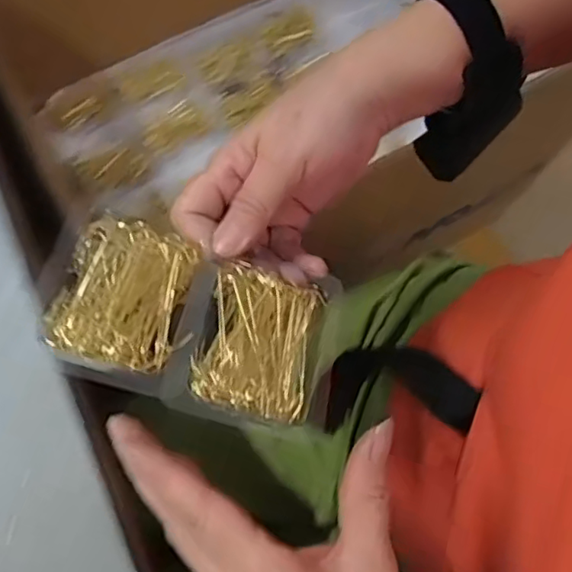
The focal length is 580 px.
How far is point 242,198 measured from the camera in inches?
11.40

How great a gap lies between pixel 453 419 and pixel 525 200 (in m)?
0.549

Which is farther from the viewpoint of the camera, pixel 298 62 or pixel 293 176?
pixel 298 62

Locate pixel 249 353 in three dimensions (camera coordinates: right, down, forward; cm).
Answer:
(-1.6, 3.1, 26.5)

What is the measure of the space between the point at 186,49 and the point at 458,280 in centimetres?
41.9

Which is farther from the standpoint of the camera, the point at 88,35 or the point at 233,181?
the point at 88,35

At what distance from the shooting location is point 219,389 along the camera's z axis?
0.254 meters

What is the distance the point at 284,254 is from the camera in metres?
0.322

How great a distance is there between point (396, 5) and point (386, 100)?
1.601 ft

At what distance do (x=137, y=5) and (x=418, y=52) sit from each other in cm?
100.7

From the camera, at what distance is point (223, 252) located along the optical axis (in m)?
0.285

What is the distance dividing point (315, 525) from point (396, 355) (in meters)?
0.194

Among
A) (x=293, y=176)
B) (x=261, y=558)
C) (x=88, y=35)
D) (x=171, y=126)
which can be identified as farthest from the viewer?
(x=88, y=35)

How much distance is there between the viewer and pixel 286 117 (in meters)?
0.284

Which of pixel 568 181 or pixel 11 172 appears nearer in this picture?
pixel 11 172

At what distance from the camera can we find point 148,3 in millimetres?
1137

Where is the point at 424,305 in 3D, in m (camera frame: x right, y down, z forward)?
(0.118, 0.017, 0.500)

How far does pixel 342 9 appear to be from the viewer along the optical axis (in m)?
0.711

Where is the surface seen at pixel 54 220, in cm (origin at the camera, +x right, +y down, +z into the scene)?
(-16.6, -4.7, 41.9)

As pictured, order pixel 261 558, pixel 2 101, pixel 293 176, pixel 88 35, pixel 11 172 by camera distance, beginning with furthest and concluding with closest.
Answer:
pixel 88 35, pixel 2 101, pixel 11 172, pixel 293 176, pixel 261 558

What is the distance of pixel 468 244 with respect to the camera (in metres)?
1.030

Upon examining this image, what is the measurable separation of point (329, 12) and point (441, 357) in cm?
48.6

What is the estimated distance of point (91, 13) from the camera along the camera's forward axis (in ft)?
3.863
